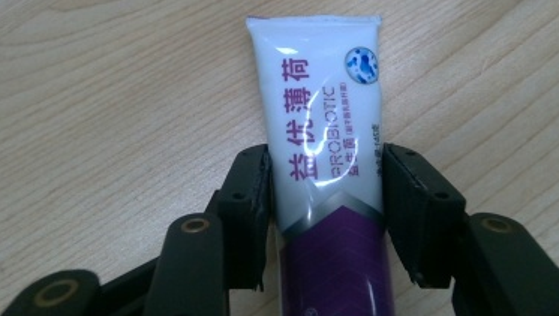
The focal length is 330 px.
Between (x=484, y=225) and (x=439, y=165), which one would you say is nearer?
(x=484, y=225)

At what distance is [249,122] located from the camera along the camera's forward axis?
117mm

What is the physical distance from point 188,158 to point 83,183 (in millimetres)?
39

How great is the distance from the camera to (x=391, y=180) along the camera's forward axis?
8.2cm

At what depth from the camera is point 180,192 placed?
0.380 ft

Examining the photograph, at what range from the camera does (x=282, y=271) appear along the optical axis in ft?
0.274

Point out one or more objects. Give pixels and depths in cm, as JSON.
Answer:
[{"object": "toothpaste tube", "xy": [327, 153], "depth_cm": 8.3}]

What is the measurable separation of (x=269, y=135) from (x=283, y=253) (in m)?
0.031

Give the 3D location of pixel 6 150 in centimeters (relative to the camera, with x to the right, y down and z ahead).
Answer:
(-9.9, -0.3, 12.2)

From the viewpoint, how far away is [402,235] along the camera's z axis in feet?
0.257

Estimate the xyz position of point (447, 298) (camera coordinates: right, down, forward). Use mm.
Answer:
(56, 47, 106)

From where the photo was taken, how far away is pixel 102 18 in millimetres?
124

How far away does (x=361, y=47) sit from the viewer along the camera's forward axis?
0.086 metres

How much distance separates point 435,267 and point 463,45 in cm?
8.4

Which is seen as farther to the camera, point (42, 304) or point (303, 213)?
point (303, 213)

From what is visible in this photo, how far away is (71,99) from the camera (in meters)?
0.122

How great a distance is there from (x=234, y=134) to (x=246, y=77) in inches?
0.84

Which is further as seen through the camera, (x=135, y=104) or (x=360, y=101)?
(x=135, y=104)
